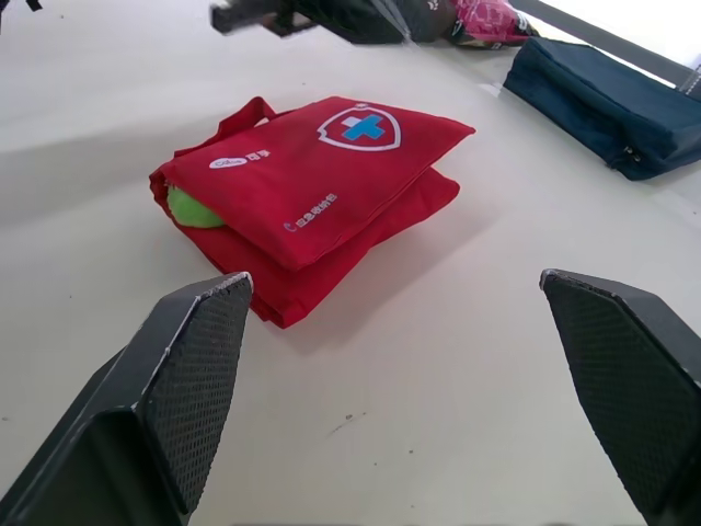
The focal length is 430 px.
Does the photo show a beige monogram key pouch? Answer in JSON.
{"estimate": false}
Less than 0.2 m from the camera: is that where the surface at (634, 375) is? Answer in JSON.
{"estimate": true}
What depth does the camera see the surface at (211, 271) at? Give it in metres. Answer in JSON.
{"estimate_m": 0.292}
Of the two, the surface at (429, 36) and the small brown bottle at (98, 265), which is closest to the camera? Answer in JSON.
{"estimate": null}
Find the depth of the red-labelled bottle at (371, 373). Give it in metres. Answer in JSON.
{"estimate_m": null}
